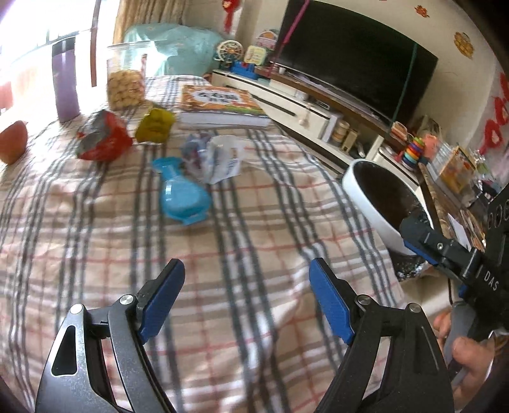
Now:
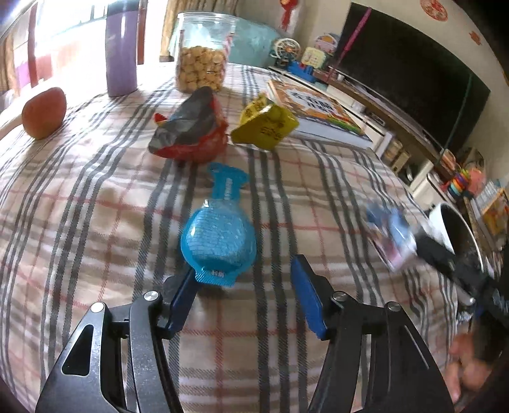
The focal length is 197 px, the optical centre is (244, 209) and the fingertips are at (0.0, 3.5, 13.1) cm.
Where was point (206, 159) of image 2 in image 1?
[111, 157]
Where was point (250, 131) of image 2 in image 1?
[143, 131]
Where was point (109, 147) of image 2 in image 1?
[57, 160]
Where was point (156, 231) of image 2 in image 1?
[79, 204]
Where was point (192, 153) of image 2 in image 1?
[98, 154]
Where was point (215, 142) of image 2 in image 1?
[113, 144]
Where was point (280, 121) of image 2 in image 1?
[161, 120]
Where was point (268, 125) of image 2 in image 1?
[154, 124]
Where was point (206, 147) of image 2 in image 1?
[107, 149]
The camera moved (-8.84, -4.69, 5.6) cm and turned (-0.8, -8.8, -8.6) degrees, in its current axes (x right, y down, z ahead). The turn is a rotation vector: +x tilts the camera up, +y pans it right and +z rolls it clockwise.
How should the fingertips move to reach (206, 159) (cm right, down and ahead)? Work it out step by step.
Match in image 1: (111, 157)
Lens distortion: too large to triangulate
Depth ≈ 16.5 cm
Right of the camera ≈ -3.3 cm
Down from the camera ≈ -4.3 cm
Offset = (right, down, depth) - fingertips = (-3.3, -4.3, 16.5) - (0.0, 3.5, 13.1) = (-3.3, -7.8, 3.4) cm
Is that point where the fingertips would close? no
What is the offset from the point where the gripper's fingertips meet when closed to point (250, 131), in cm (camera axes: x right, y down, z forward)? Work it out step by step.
Match in image 1: (143, 131)
Lens distortion: too large to triangulate
Depth ≈ 18.1 cm
Right of the camera ≈ 0.5 cm
Down from the camera ≈ -7.6 cm
Offset = (right, down, depth) - fingertips = (0.5, -7.6, 18.1) - (0.0, 3.5, 13.1) = (0.5, -11.1, 5.0) cm
Is that point where the fingertips would close? no
